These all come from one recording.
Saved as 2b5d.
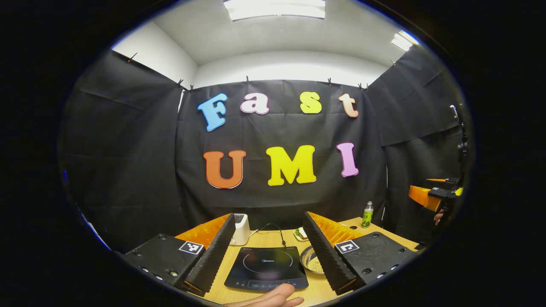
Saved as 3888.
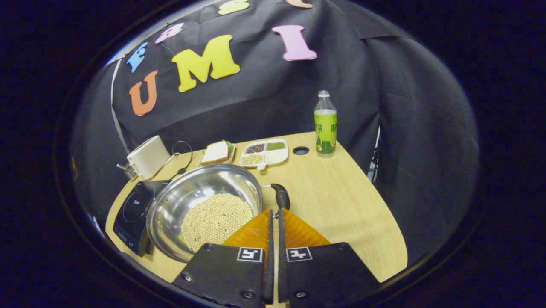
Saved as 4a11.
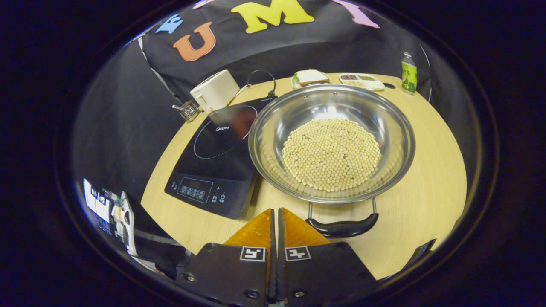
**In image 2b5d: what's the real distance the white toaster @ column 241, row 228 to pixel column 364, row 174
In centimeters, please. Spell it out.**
ninety-five centimetres

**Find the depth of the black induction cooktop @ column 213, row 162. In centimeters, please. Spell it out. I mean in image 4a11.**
twenty-eight centimetres

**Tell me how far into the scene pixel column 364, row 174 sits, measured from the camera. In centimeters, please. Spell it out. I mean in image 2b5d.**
eighty-seven centimetres

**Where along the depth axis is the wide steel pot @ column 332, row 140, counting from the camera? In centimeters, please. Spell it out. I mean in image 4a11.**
twenty-five centimetres

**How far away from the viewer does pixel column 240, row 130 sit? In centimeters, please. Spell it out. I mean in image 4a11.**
thirty-one centimetres

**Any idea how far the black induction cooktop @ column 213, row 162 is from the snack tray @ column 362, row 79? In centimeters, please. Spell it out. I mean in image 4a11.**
fifty-eight centimetres

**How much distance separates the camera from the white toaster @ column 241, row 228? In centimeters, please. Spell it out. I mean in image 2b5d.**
fifty-six centimetres

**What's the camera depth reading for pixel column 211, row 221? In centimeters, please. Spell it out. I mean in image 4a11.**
twenty-five centimetres

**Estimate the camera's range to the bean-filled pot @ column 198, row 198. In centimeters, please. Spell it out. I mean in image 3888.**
twenty-nine centimetres

